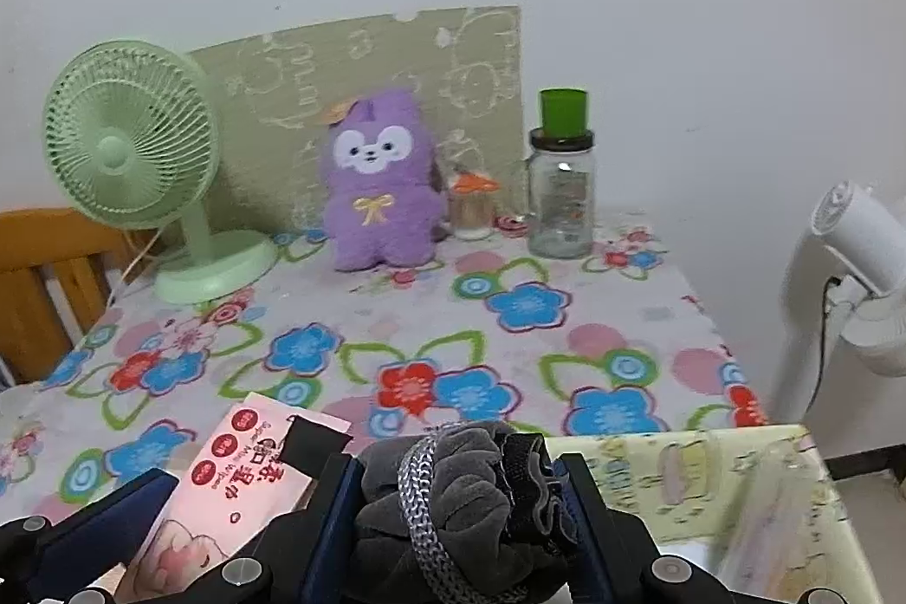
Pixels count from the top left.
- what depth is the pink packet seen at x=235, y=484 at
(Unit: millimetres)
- 135 mm from the camera.
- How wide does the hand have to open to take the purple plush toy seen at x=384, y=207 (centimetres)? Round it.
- Probably around 12 cm.
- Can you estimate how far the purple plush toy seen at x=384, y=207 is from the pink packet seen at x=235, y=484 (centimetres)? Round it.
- Straight line: 48 cm.
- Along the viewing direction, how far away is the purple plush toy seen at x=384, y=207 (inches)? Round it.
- Approximately 23 in.
